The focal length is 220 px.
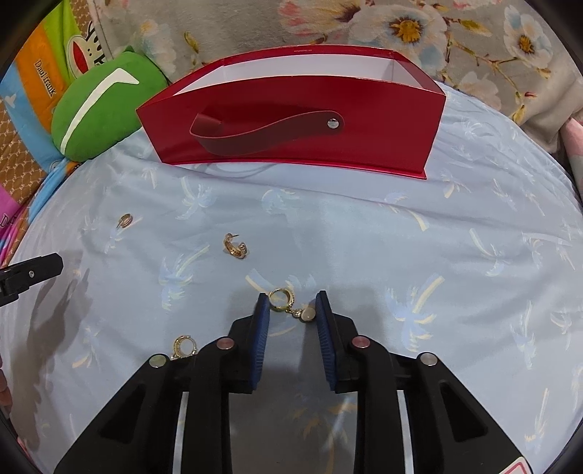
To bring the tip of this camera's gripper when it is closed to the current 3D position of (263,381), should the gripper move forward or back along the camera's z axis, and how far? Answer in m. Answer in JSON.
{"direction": "back", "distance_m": 0.027}

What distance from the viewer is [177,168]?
214 mm

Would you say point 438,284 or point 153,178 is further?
point 153,178

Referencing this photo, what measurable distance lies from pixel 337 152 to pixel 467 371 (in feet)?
0.67

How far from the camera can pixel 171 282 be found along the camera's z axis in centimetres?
14.2

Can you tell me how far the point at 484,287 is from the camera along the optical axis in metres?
0.12

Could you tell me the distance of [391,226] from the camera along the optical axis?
0.15m

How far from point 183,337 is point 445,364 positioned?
0.16 m

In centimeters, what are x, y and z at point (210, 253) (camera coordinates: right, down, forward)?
(-5.9, 0.6, 15.5)

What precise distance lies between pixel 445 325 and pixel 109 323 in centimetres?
23.3

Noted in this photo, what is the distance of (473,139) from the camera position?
0.843 ft

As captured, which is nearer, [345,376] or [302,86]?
[345,376]

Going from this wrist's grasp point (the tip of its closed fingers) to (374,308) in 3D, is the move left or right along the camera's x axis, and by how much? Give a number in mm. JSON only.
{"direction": "right", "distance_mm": 46}

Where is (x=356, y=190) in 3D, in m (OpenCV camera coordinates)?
(0.055, -0.047, 0.187)

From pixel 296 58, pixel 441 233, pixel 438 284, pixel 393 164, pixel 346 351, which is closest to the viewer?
pixel 346 351

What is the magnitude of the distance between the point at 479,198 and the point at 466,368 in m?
0.18

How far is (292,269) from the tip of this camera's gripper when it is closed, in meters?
0.03

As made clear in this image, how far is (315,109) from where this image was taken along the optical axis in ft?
0.54

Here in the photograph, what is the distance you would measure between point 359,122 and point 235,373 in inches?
7.60

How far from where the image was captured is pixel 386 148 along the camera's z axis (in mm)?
180

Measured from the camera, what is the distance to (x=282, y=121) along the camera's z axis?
166mm

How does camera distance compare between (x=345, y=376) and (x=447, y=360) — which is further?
(x=447, y=360)

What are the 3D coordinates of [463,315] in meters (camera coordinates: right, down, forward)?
(0.110, 0.045, 0.110)

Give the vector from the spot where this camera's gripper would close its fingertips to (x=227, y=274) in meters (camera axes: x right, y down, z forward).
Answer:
(-0.044, -0.017, 0.015)

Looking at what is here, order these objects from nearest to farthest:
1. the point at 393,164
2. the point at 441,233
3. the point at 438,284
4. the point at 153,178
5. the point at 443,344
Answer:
1. the point at 443,344
2. the point at 438,284
3. the point at 441,233
4. the point at 393,164
5. the point at 153,178

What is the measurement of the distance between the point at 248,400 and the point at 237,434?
22 mm

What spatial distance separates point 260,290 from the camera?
0.14 meters
